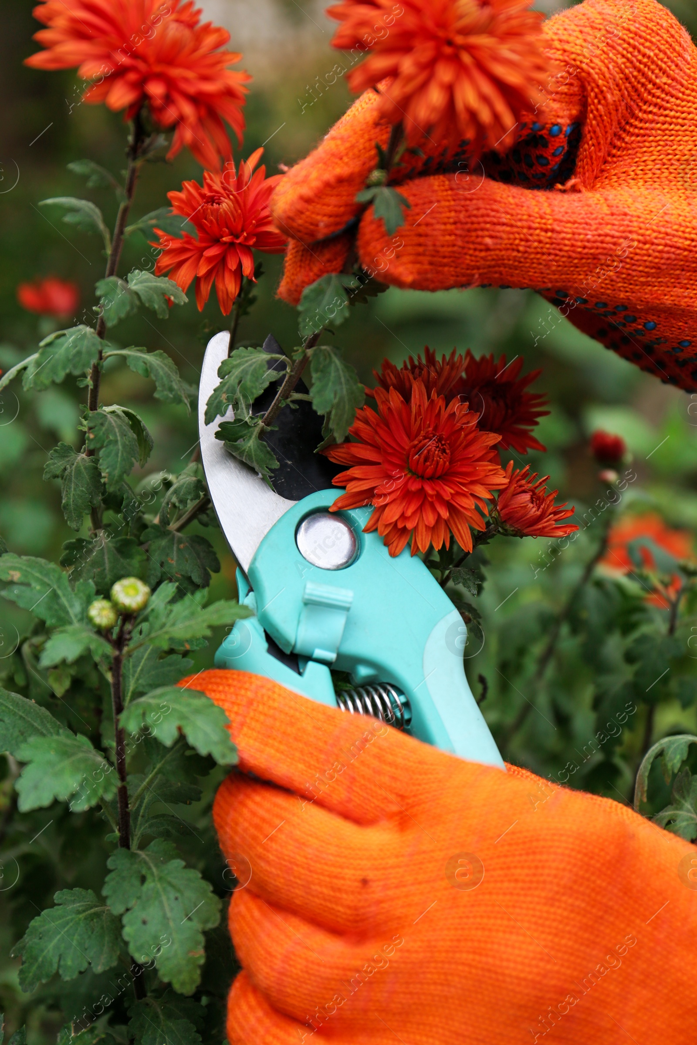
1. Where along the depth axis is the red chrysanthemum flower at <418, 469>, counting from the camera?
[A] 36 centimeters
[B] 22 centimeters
A
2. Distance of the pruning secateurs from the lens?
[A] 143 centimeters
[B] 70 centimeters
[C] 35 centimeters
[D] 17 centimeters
C
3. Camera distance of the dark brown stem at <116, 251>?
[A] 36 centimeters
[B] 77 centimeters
A
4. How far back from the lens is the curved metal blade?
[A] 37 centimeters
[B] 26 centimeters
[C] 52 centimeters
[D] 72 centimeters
A
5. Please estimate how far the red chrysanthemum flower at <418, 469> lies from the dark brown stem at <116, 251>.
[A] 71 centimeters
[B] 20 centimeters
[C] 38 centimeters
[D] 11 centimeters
D
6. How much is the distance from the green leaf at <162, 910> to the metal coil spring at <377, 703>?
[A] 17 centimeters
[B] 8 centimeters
B
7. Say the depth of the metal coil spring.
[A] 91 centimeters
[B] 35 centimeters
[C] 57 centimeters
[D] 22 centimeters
B
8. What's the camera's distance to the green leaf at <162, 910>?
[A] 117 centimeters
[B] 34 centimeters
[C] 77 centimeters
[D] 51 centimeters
B
